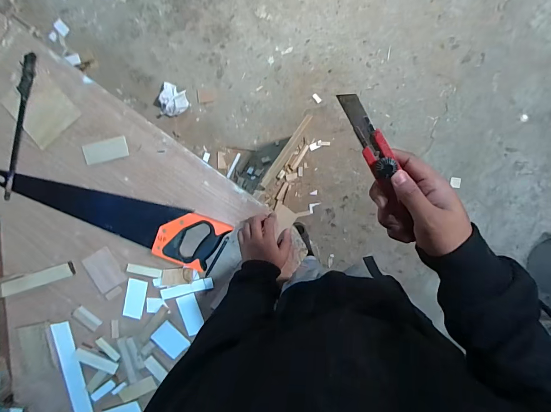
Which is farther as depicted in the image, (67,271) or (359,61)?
(359,61)

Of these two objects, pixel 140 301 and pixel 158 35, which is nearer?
pixel 140 301

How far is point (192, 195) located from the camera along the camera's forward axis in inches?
27.71

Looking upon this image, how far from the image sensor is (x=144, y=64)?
4.745 ft

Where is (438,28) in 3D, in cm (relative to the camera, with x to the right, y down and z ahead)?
(69.7, -76.0, 139.9)

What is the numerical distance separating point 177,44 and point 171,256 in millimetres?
1120

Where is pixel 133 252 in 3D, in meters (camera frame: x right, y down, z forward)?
(-0.321, 0.105, 0.722)

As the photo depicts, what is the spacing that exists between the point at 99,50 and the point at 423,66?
1.441 metres

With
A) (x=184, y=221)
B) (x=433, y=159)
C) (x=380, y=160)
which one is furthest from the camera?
(x=433, y=159)

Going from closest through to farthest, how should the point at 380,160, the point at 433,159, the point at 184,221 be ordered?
the point at 380,160
the point at 184,221
the point at 433,159

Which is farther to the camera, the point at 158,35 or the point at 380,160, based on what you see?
the point at 158,35

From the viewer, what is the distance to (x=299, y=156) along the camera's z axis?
1.436 meters

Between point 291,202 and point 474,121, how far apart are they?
870 millimetres

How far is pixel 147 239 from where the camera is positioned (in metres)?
0.707

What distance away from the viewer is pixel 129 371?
0.732 metres

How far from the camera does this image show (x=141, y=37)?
143.6 centimetres

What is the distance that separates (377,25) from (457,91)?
452mm

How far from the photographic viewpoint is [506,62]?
4.545ft

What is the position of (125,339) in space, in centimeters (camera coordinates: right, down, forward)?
(-34.8, 31.0, 73.6)

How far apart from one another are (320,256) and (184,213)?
2.964ft

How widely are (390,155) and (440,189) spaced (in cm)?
5.9

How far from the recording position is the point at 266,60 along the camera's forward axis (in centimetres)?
142.8

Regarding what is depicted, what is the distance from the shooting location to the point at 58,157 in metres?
0.721
